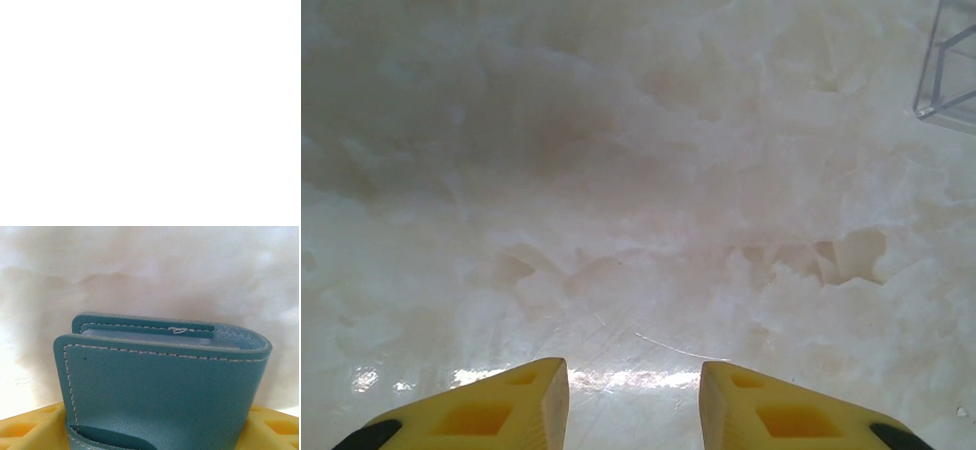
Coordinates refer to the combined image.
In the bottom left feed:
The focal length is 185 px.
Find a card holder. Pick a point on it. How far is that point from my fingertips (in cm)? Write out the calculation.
Where the fingertips would meet: at (150, 409), depth ≈ 9.3 cm
Card holder: at (163, 385), depth ≈ 6.1 cm
Forward = object depth − fingertip depth = 6.1 − 9.3 = -3.2 cm
Right of the fingertips ≈ 0.4 cm
Down from the fingertips ≈ -2.0 cm
Straight-line distance = √(forward² + right² + down²) = √((-3.2)² + 0.4² + (-2.0)²) = 3.8 cm
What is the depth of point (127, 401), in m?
0.065
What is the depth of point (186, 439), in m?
0.069
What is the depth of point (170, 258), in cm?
6.7
